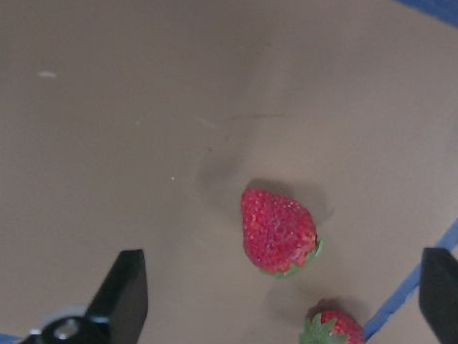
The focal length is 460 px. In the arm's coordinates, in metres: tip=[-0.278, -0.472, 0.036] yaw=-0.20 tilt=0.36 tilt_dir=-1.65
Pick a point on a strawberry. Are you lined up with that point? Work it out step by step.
Strawberry: pixel (281, 242)
Spot straight below the gripper: (275, 214)
Offset right in the image ≈ 0.002 m
Offset up in the image ≈ -0.008 m
Image right, in the arm's axes = (cos(yaw), sin(yaw)) = (cos(-0.20), sin(-0.20)) = (0.980, -0.199)
Image up, in the arm's axes = (-sin(yaw), cos(yaw)) = (0.199, 0.980)
Move = offset right · image right + offset up · image up = 0.002 · (0.980, -0.199) + (-0.008) · (0.199, 0.980) = (0.000, -0.008) m
Target = tip + move = (-0.278, -0.472) + (0.000, -0.008) = (-0.278, -0.480) m
Distance to move = √(0.000² + (-0.008)²) = 0.008 m
Lined up (within 0.02 m)? 0.008 < 0.02, so yes
